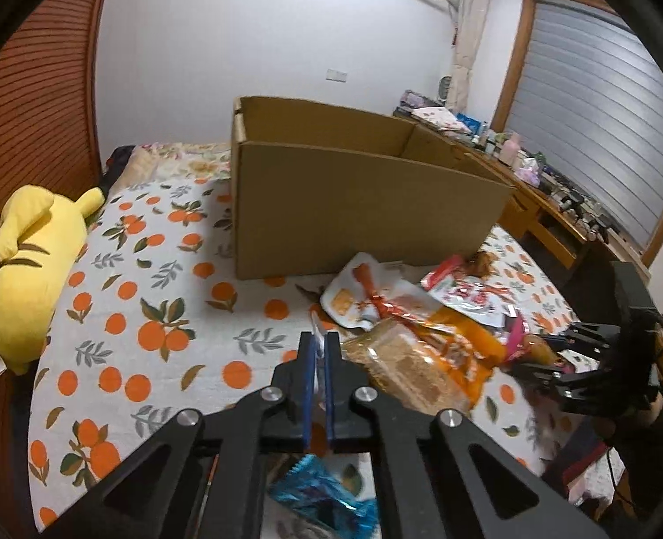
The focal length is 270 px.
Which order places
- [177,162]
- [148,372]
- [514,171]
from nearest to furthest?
[148,372], [177,162], [514,171]

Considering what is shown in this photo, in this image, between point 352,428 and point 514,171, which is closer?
point 352,428

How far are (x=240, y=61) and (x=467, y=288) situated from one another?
204.8 centimetres

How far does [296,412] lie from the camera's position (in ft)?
0.240

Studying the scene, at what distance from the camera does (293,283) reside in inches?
9.66

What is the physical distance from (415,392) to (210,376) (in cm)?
13.4

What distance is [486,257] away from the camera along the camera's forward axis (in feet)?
1.062

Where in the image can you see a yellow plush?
(29, 259)

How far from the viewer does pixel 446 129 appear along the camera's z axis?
1607mm

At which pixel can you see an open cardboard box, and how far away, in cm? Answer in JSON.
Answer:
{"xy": [360, 206], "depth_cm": 21.5}

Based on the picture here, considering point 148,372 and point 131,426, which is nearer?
point 131,426

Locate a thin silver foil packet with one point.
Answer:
(320,345)

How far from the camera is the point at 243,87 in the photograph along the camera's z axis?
62.12 inches

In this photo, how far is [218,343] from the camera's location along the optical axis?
181 millimetres

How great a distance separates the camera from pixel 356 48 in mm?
1594

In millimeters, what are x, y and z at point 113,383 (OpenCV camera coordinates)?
(-150, 79, 130)

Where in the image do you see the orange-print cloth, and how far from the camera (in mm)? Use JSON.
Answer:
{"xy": [147, 330], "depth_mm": 170}

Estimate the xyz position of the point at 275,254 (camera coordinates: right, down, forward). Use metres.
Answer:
(-0.047, -0.013, 0.224)

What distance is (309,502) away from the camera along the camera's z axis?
0.108 m

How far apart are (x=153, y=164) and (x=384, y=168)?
1.012m

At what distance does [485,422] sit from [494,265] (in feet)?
0.850
